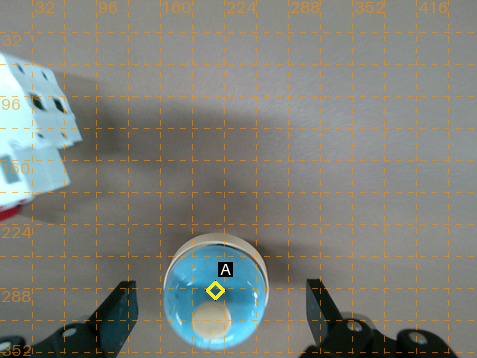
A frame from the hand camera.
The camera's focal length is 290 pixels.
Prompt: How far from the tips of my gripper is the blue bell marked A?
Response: Approx. 0.8 inches.

